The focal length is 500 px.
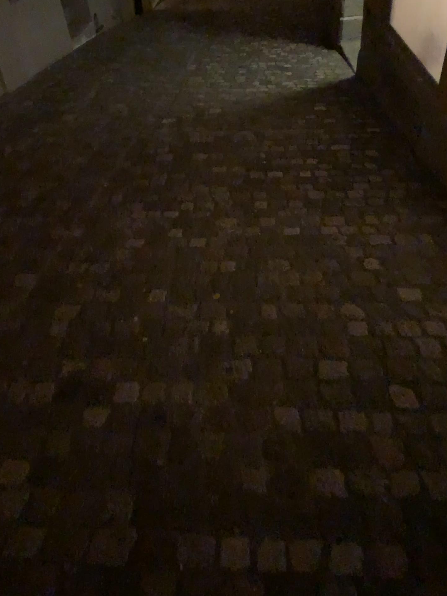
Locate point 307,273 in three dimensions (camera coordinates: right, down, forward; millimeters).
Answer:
(352, -104, 2108)

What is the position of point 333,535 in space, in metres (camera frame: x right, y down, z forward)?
(0.26, 0.57, 1.21)

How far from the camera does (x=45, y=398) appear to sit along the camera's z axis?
164 centimetres

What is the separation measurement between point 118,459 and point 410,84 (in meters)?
2.78

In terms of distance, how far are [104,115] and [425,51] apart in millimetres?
2384

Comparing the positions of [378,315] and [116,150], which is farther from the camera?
[116,150]

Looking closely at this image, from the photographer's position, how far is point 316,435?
146 centimetres

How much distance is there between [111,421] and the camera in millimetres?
1539

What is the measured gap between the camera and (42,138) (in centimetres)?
357

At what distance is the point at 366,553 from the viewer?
1170 millimetres

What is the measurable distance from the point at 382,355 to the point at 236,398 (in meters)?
0.52

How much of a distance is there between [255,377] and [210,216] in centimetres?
115

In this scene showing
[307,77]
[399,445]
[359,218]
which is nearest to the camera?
[399,445]

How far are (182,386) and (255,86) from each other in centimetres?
365

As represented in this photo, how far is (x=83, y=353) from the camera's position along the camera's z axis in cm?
180

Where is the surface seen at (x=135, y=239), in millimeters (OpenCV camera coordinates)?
(-426, -279, 2423)

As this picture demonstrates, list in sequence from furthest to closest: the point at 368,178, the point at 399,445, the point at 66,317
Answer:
the point at 368,178 > the point at 66,317 > the point at 399,445

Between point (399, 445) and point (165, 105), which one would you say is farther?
point (165, 105)

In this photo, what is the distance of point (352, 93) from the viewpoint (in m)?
4.19

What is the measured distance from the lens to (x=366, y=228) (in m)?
2.37

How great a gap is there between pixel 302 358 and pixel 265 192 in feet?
4.25

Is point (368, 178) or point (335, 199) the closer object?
point (335, 199)

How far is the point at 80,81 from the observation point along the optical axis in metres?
4.92
